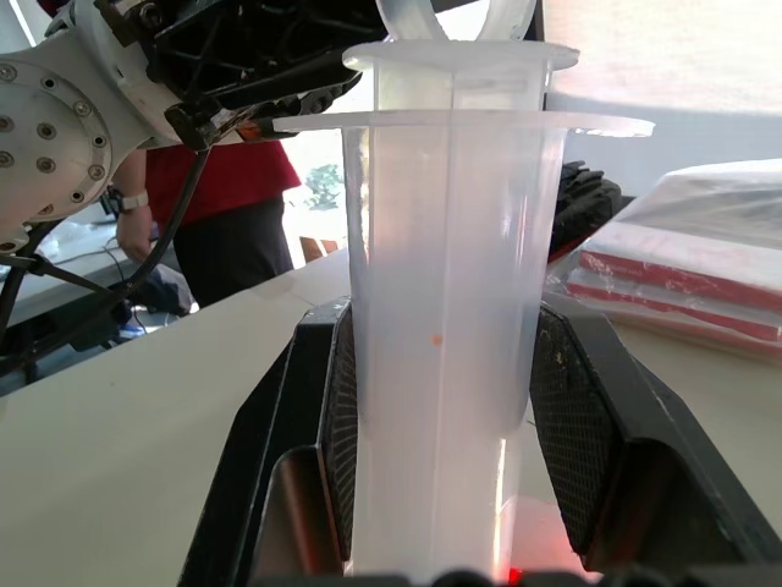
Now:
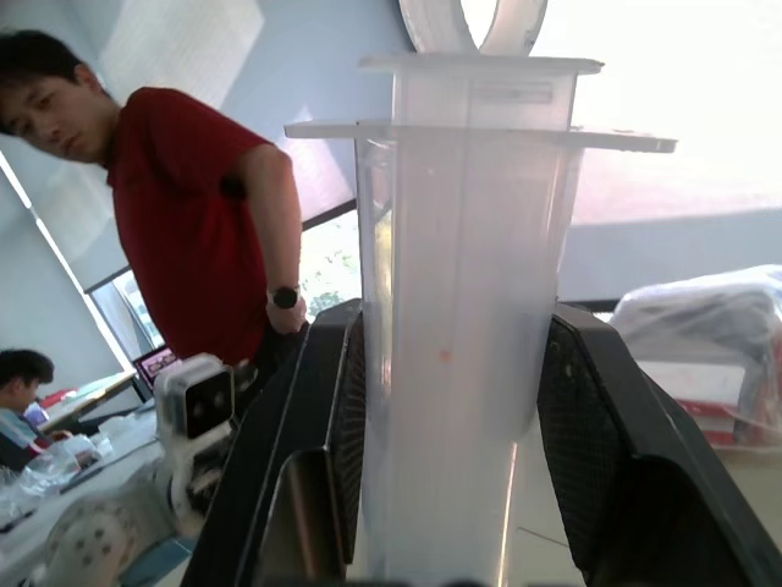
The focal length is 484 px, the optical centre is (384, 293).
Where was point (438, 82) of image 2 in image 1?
moved
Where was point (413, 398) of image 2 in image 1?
moved
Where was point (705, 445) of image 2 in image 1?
on the gripper
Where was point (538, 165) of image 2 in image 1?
moved
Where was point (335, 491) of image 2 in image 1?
on the gripper
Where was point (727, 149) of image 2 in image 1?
out of view
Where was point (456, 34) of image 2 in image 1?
on the gripper
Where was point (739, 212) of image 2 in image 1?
out of view
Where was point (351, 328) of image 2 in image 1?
on the gripper
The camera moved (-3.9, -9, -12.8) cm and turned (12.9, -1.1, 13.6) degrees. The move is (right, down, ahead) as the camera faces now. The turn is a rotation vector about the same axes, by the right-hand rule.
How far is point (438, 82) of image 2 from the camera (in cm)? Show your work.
Same point in image 1: it moved, so can't triangulate
Depth: about 7.0 cm
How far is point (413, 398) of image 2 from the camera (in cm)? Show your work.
Same point in image 1: it moved, so can't triangulate
Depth: about 8.7 cm
